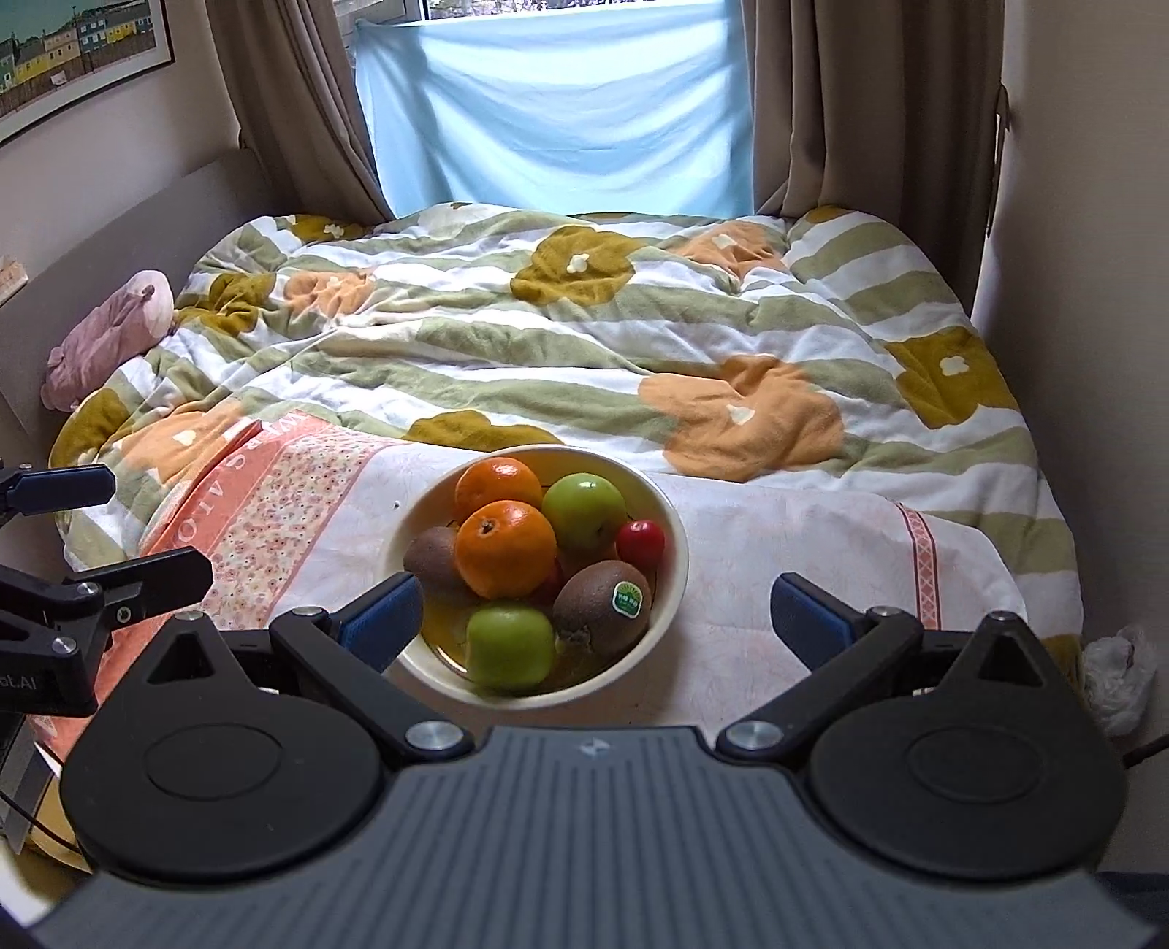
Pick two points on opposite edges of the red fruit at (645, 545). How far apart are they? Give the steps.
True size ≈ 3.1 cm
Edge pixels: (619, 529), (662, 556)
Size in pixels = √((662 − 619)² + (556 − 529)²) = 51 px
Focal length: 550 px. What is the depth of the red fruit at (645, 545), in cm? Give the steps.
Depth = focal length × true size ÷ size in pixels = 550 × 3.1 ÷ 51 = 33.4 cm
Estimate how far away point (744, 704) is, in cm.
28.1
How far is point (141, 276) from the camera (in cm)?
89.2
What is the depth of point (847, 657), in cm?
7.3
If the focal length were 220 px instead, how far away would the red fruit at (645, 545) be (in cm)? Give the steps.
Depth = focal length × true size ÷ size in pixels = 220 × 3.1 ÷ 51 = 13.4 cm
